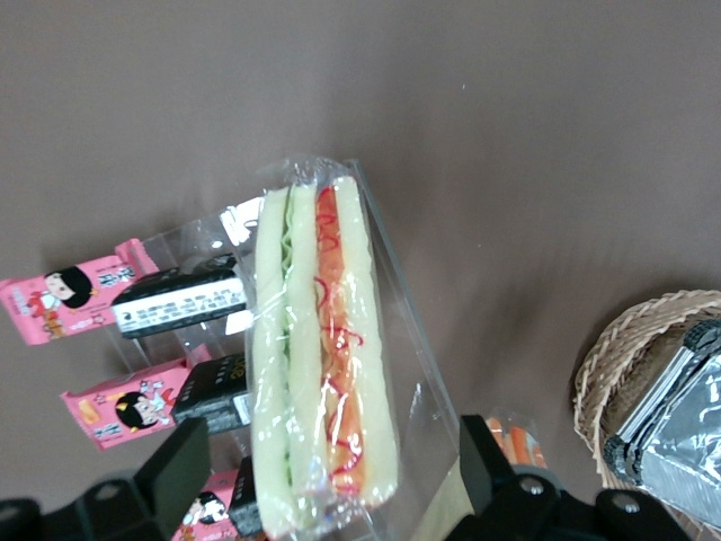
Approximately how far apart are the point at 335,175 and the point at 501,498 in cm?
16.3

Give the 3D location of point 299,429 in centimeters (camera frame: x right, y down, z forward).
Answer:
(-2.4, 5.7, 15.6)

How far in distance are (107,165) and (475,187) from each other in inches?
12.23

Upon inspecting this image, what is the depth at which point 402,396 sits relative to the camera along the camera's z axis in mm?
425

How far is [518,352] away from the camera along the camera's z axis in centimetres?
42.0

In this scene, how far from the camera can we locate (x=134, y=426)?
0.34 meters

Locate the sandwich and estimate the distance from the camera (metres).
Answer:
(323, 361), 0.169 metres

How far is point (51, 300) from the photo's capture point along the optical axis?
1.028ft

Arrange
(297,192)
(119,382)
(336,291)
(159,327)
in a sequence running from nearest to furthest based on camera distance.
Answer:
(336,291)
(297,192)
(159,327)
(119,382)

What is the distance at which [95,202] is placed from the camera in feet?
1.19

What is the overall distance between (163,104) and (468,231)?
0.28m

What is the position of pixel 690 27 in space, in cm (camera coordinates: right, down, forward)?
(26.6, -20.0, 35.3)

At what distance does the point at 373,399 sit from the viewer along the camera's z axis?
0.527 ft

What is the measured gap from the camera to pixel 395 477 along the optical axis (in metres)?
0.15

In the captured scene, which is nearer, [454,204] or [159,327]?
[159,327]

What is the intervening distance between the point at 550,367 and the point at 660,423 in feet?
0.33

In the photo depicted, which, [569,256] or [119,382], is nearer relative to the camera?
[119,382]

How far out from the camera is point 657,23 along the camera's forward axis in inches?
13.81
